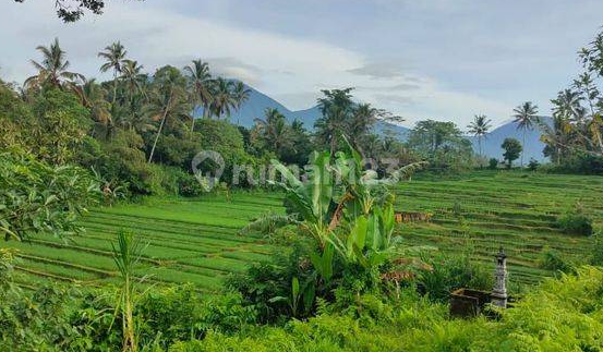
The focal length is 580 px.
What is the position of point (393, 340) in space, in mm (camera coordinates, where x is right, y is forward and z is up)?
(652, 4165, -1172)

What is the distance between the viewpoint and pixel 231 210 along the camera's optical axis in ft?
86.4

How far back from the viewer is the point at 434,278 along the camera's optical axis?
6.13 metres

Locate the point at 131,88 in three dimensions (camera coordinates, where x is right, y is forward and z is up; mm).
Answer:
(-10042, 34262, 5150)

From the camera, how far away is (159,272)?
1332cm

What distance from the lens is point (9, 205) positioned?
2.05 meters

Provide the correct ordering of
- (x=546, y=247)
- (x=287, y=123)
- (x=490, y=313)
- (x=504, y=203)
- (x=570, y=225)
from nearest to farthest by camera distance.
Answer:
(x=490, y=313) < (x=546, y=247) < (x=570, y=225) < (x=504, y=203) < (x=287, y=123)

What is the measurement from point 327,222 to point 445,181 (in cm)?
3201

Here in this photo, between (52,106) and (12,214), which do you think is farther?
(52,106)

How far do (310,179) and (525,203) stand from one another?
23.2 meters

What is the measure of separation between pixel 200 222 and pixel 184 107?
36.8ft

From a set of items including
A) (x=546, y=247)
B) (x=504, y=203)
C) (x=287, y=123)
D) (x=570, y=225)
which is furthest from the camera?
(x=287, y=123)

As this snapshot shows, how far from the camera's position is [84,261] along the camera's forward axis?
14269 mm

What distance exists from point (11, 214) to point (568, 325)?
104 inches

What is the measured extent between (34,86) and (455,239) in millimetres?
22039

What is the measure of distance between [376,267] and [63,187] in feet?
12.1

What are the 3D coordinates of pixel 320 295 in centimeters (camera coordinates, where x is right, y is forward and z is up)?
(17, 549, -113)

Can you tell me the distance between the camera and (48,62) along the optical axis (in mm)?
29167

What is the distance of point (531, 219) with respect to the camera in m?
23.4

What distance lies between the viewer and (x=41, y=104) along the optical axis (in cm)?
2217

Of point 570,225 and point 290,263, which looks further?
point 570,225

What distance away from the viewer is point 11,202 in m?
2.06

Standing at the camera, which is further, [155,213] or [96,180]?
[155,213]
